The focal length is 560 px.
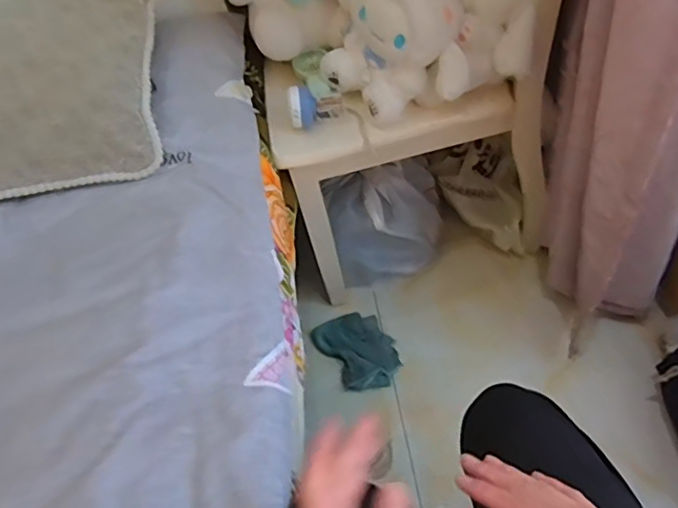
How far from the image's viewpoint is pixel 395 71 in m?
0.769

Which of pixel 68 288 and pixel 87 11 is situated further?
pixel 87 11

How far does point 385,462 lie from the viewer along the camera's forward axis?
935 mm

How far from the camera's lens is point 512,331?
3.278 feet

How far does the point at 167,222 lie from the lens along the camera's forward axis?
68.1 centimetres

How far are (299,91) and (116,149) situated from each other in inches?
10.06

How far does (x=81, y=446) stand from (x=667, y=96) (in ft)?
2.170

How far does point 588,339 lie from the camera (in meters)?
0.924

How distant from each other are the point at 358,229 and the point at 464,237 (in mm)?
268

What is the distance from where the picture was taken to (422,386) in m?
0.988

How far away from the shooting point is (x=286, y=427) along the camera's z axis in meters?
0.575

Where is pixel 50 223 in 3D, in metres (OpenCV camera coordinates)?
(-0.341, -0.039, 0.689)

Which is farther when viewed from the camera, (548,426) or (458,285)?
(458,285)

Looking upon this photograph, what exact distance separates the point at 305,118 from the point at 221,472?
47.4cm

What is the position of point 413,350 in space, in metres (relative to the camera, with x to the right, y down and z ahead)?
(0.137, 0.172, 1.028)

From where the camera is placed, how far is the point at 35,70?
680 millimetres

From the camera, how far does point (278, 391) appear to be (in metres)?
0.586

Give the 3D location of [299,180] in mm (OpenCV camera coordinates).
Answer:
(-59, -115, 855)

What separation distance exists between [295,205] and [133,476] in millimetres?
449

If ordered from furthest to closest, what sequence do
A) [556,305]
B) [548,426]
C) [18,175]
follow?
1. [556,305]
2. [18,175]
3. [548,426]

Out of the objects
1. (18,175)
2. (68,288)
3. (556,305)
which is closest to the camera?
(68,288)

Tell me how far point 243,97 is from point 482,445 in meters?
0.551
